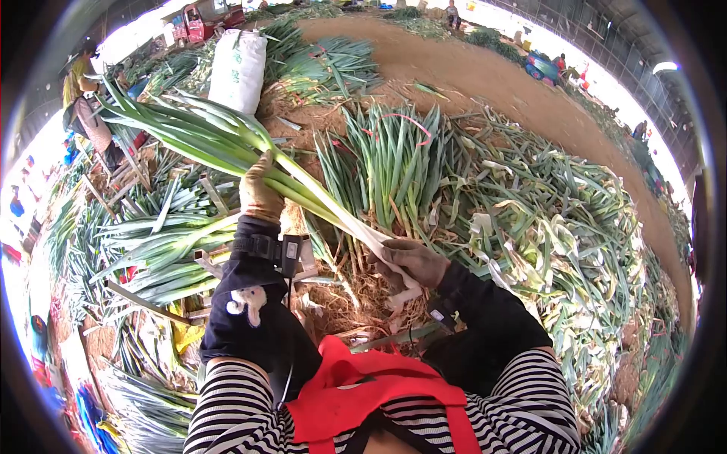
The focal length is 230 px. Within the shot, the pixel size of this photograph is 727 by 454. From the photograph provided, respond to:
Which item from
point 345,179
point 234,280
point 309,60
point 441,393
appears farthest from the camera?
point 309,60

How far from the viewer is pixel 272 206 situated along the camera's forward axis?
0.36 metres

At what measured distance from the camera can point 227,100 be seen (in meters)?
1.08

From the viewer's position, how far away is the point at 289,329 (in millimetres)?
327

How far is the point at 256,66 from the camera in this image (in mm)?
1113

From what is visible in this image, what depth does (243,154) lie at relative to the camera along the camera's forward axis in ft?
1.20

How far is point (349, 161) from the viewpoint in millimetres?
1163

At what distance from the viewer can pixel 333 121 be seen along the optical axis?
137.4cm

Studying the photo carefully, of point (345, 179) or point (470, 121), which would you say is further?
point (470, 121)

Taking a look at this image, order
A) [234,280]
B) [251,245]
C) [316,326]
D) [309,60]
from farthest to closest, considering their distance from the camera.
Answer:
[309,60], [316,326], [251,245], [234,280]

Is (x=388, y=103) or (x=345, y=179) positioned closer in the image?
(x=345, y=179)

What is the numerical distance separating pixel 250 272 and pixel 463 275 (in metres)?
0.33

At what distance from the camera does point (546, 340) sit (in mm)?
264

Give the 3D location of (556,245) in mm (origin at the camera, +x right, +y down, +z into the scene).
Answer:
(782, 76, 656)

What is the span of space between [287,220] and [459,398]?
25.94 inches

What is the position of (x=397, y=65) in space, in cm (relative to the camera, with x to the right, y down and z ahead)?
(44.7, -176.4, 206.3)

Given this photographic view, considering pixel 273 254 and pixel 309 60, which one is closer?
pixel 273 254

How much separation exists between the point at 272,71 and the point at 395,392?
186.3 cm

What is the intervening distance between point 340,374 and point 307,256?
0.36m

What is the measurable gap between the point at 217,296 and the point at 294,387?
20.4 centimetres

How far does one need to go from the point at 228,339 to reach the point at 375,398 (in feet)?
0.66

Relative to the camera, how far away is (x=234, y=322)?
0.868 ft

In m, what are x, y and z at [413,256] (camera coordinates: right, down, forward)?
(0.092, 0.049, 0.368)
